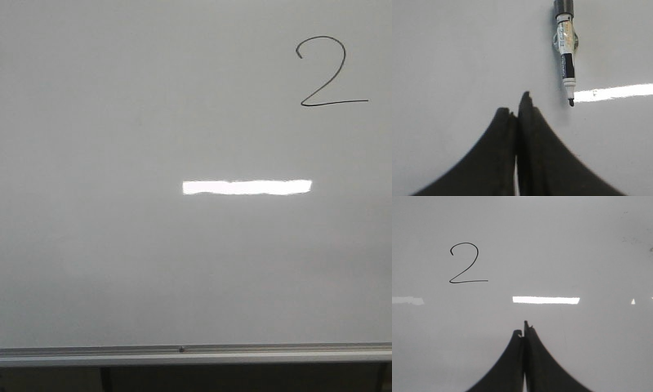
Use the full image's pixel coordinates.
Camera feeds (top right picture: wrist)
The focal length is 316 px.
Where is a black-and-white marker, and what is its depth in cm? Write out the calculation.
Pixel: (566, 47)
Edges: (555, 48), (577, 48)
Size in pixels = 577 - 555 = 22 px
True size ≈ 2.6 cm
Depth = focal length · true size / size in pixels = 316 · 2.6 / 22 = 37.3 cm
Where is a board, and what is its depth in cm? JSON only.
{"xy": [441, 32], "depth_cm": 40.2}
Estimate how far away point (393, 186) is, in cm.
36.7
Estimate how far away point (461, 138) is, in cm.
37.1
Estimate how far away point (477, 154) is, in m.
0.086
